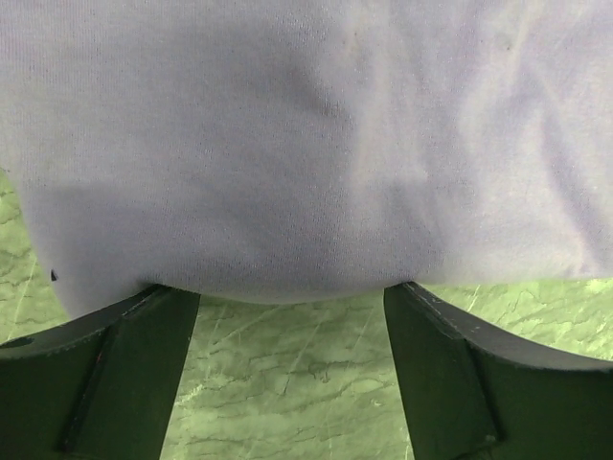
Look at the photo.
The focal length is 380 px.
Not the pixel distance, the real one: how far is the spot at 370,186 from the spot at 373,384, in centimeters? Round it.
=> 10 centimeters
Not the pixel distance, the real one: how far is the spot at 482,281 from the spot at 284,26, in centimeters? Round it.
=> 13 centimeters
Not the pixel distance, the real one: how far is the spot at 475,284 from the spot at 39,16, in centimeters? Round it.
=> 19 centimeters
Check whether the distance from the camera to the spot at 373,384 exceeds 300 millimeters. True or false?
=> False
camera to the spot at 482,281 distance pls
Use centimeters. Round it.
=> 17 centimeters
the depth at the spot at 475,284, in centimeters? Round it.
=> 17 centimeters
